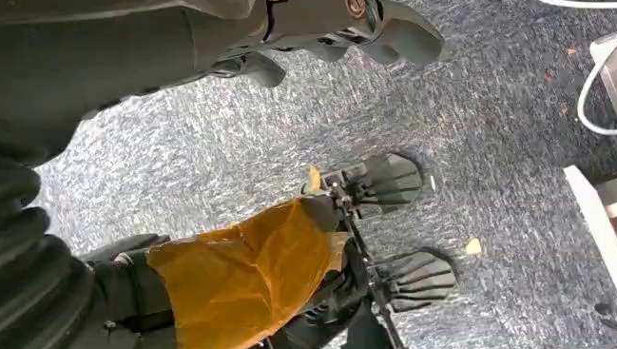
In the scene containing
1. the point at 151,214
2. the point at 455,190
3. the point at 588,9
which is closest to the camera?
the point at 588,9

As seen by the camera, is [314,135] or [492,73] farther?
[314,135]

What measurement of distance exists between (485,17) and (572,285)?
47.5 centimetres

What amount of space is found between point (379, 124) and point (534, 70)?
27.2 cm

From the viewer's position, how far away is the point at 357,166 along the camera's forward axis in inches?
31.18

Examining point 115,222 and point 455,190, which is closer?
point 455,190

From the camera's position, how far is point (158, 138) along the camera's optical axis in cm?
103.9

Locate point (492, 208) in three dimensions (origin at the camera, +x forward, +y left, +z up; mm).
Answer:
(698, -324, -60)

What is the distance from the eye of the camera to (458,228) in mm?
735

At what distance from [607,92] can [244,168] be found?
698 mm

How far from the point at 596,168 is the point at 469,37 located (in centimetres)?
28.8

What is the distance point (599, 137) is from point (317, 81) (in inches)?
19.26

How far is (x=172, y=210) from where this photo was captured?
1.079 metres

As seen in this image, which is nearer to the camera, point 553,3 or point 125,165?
point 553,3

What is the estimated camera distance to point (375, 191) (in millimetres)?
775

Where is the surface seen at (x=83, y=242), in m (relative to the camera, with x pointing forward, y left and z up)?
(1.308, 0.703, -0.213)

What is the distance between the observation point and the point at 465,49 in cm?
65.4

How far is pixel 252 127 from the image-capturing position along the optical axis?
0.895 meters

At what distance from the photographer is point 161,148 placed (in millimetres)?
1044

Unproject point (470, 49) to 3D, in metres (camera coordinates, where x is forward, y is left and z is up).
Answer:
(0.650, -0.266, 0.205)

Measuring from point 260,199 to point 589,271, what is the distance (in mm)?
651

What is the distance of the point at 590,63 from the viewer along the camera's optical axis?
576mm

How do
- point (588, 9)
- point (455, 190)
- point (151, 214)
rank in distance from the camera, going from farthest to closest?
point (151, 214)
point (455, 190)
point (588, 9)
